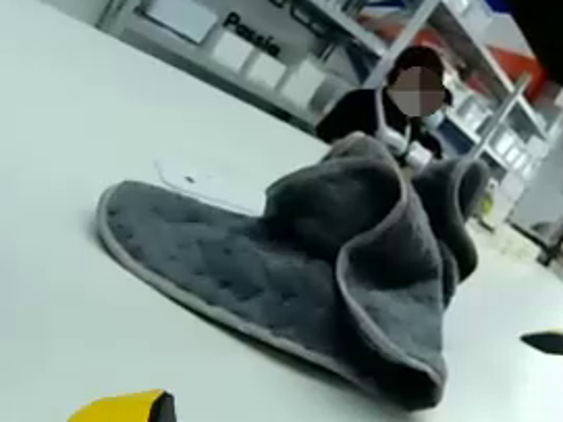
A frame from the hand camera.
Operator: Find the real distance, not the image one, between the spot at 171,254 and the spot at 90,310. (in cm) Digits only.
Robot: 7.3
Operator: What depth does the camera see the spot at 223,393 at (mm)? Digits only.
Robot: 190
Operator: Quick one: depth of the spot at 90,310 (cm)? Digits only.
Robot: 19.0
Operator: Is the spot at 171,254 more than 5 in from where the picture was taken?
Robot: Yep
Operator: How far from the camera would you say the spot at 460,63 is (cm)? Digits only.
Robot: 351.6
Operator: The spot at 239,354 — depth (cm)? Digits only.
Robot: 22.4
